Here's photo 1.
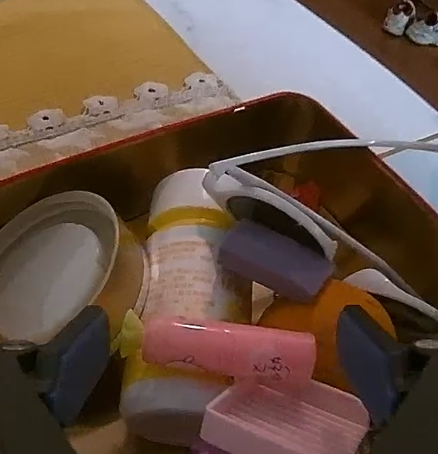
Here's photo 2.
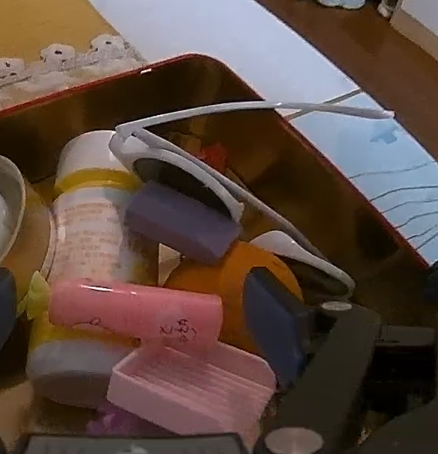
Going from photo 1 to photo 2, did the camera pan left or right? Right
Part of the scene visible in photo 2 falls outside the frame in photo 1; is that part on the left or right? Right
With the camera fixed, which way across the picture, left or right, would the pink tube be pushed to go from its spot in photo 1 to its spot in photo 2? Left
